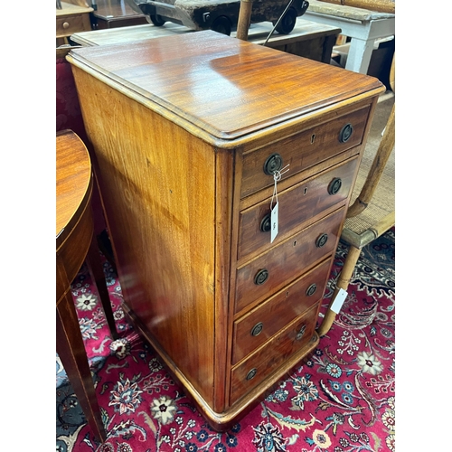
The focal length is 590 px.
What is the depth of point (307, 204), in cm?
132.9
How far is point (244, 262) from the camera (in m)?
1.27
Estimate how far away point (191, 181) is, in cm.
119.8
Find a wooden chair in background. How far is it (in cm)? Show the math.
Pixel: (369, 206)
Endpoints: (325, 334), (393, 57)
Size in the image = sqrt((393 - 325)**2 + (334 - 57)**2) = 285 px
Real size ~ 81.1 cm
Depth = focal length * real size / size in the image = 590 * 81.1 / 285 = 167.9 cm
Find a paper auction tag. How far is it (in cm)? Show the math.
Pixel: (277, 203)
Endpoints: (271, 242), (287, 164)
Size in the image = sqrt((287 - 271)**2 + (242 - 164)**2) = 80 px
Real size ~ 16.1 cm
Depth = focal length * real size / size in the image = 590 * 16.1 / 80 = 118.7 cm
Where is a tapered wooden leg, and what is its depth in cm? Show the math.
Pixel: (78, 363)
Endpoints: (60, 300), (101, 441)
Size in the image = sqrt((101 - 60)**2 + (441 - 300)**2) = 147 px
Real size ~ 35.3 cm
Depth = focal length * real size / size in the image = 590 * 35.3 / 147 = 141.7 cm
